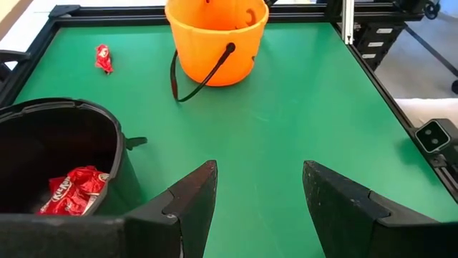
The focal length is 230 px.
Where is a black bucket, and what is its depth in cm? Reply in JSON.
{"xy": [61, 133], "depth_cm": 28.5}
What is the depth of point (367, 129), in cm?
42.1
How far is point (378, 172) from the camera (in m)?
0.369
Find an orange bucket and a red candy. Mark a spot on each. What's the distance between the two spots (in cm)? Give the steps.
Orange bucket: pixel (212, 24), depth: about 49.4 cm
Red candy: pixel (102, 56), depth: about 48.3 cm
Gap in the image plane: about 24.1 cm
Depth gap = 49.4 - 48.3 = 1.1 cm
Total distance = sqrt(gap in the image plane^2 + depth gap^2) = sqrt(24.1^2 + 1.1^2) = 24.1 cm
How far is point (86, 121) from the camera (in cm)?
27.5
